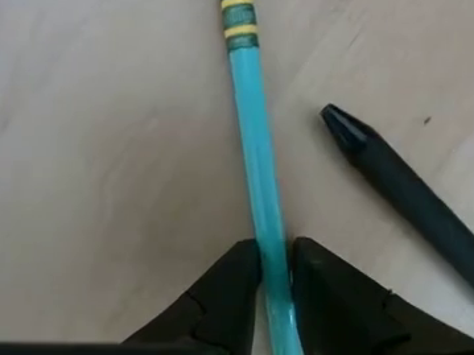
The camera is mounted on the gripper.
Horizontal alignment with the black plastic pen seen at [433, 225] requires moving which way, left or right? Right.
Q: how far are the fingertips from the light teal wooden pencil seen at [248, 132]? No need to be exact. Approximately 0.04 metres.
